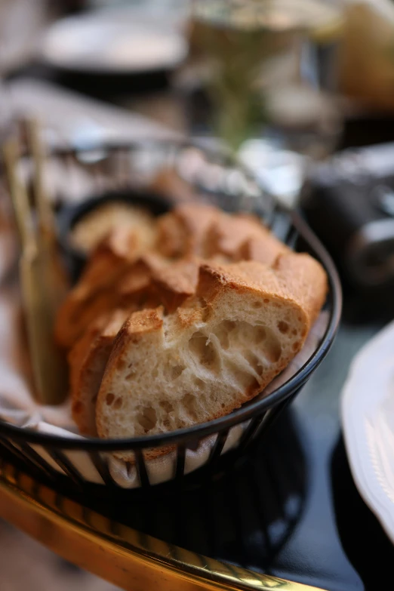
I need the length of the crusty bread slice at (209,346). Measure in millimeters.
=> 102 millimeters
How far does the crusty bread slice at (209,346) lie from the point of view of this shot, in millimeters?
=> 282 millimeters
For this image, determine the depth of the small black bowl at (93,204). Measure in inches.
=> 17.2 inches
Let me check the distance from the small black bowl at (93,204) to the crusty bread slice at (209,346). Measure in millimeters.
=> 182 millimeters
